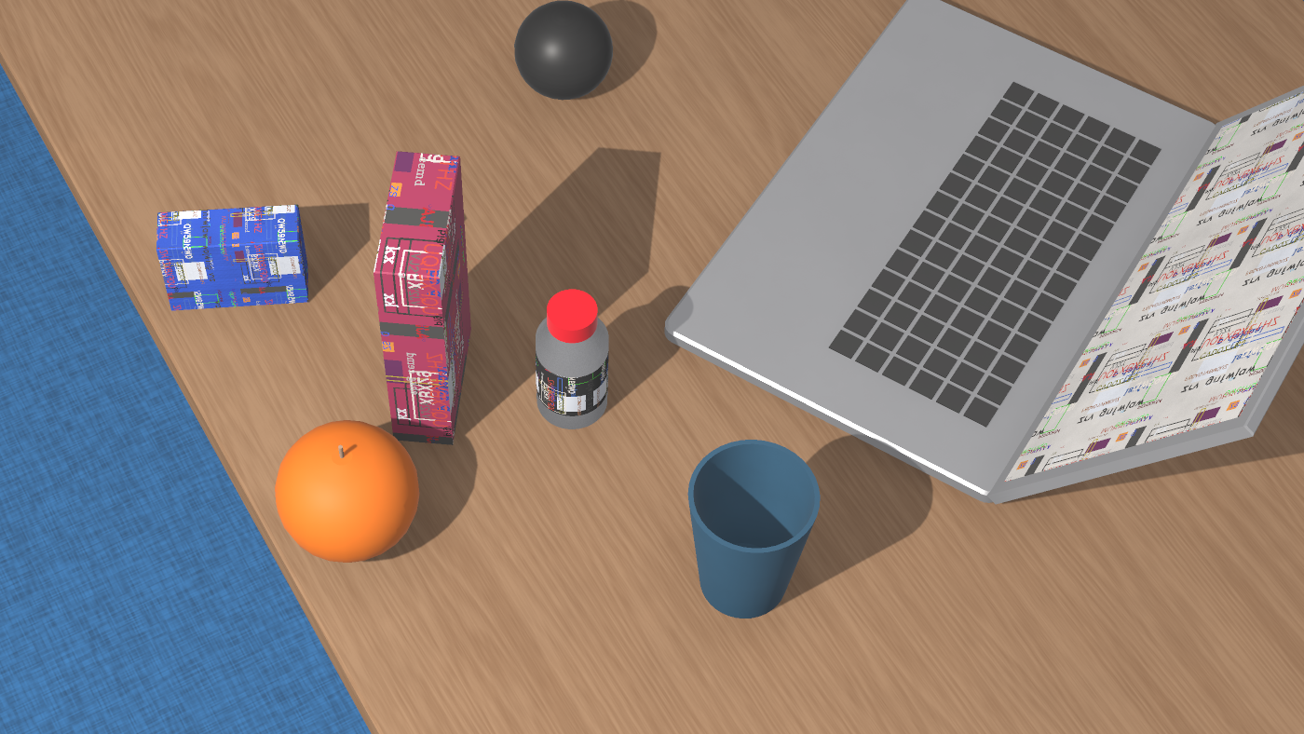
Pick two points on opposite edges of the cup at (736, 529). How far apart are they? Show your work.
True span: about 7.3 cm
Edges: (693, 536), (815, 519)
Span in the image = sqrt((815 - 693)^2 + (536 - 519)^2) = 123 px
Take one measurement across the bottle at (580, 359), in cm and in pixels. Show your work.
True span: about 4.3 cm
Edges: (536, 359), (607, 359)
Span in the image = 607 - 536 = 71 px
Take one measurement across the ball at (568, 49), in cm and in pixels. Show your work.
True span: about 6.5 cm
Edges: (514, 49), (612, 49)
Span in the image = 612 - 514 = 98 px
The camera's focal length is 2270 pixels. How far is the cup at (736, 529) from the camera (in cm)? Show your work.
Distance from the camera = focal length * true span / span in the image = 2270 * 7.3 / 123 = 134.7 cm
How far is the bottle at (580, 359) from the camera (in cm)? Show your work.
Distance from the camera = focal length * true span / span in the image = 2270 * 4.3 / 71 = 137.5 cm
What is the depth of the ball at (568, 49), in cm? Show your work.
Distance from the camera = focal length * true span / span in the image = 2270 * 6.5 / 98 = 150.6 cm
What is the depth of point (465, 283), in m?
1.383
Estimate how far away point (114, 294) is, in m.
2.546
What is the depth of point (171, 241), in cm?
139.3
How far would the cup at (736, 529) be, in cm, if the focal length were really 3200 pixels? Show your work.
Distance from the camera = focal length * true span / span in the image = 3200 * 7.3 / 123 = 189.9 cm
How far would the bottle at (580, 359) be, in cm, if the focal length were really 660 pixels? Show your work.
Distance from the camera = focal length * true span / span in the image = 660 * 4.3 / 71 = 40.0 cm
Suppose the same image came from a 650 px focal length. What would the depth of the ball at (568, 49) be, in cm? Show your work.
Distance from the camera = focal length * true span / span in the image = 650 * 6.5 / 98 = 43.1 cm
